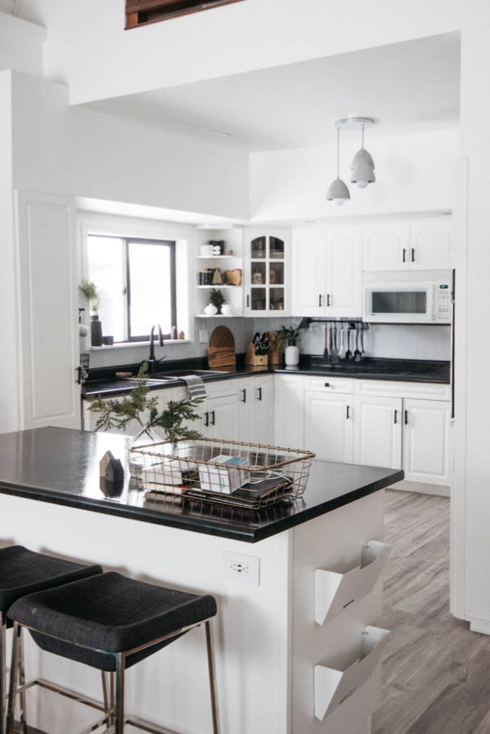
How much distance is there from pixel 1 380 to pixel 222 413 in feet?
6.81

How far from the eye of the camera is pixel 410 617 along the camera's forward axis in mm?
3742

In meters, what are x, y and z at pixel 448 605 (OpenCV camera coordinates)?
(1.01, 1.19, 3.89)

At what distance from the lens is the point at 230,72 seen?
4008mm

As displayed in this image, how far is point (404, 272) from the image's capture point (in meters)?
6.16

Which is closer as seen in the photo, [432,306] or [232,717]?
[232,717]

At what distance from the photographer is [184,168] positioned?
5652 millimetres

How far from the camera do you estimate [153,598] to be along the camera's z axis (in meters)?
2.26

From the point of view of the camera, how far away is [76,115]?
4738 millimetres

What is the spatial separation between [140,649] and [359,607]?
903 mm

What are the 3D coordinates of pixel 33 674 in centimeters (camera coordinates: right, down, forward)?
(-78, 114, 289)

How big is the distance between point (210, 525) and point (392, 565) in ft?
8.55

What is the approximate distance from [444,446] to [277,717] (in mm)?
3865

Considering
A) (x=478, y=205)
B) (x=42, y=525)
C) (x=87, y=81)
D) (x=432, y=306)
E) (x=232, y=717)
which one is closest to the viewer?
(x=232, y=717)

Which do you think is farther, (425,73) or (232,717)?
(425,73)

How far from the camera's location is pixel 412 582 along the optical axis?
4188 mm

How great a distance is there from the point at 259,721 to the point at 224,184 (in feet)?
14.8

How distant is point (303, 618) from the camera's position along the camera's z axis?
7.58ft

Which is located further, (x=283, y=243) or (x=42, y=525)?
(x=283, y=243)

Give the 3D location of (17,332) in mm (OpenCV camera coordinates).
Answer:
(-1310, -196, 4500)

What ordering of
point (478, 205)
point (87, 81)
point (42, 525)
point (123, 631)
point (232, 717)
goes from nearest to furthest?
point (123, 631)
point (232, 717)
point (42, 525)
point (478, 205)
point (87, 81)

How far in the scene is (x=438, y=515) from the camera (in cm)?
550

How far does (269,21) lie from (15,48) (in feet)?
5.51
